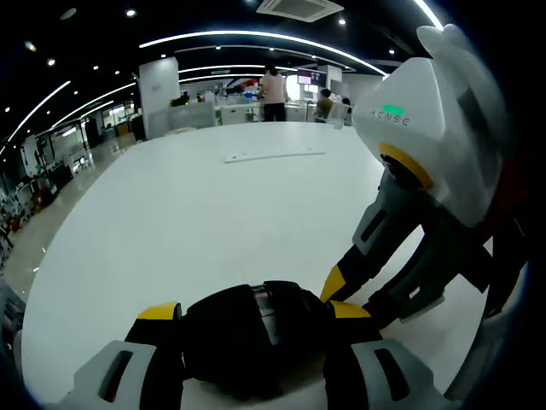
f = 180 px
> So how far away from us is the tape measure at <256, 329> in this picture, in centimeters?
Maybe 6.2 cm.
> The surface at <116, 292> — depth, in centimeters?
The camera is 14.4 cm from the surface at <116, 292>.
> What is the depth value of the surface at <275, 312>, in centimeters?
It's roughly 7.0 cm from the lens.
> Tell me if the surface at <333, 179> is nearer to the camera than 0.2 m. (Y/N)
N
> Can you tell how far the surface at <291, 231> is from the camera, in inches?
Its depth is about 9.1 in.
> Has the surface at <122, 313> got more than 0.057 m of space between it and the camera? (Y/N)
Y
